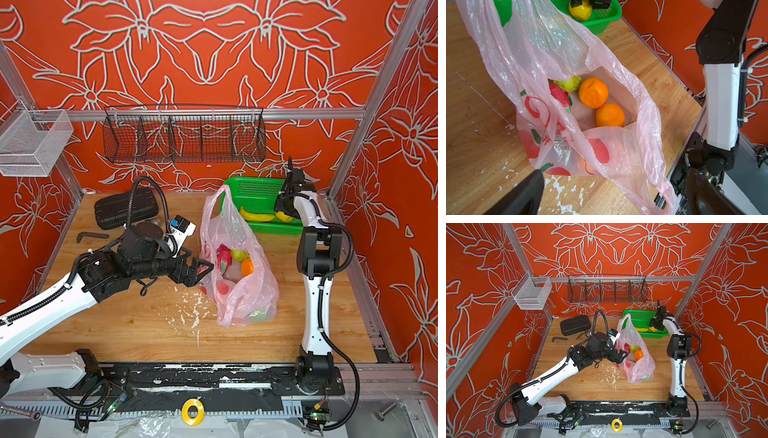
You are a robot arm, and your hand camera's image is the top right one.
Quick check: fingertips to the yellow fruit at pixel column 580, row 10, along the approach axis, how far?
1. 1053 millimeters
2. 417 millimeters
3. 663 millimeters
2
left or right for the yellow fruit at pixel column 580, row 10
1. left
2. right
1
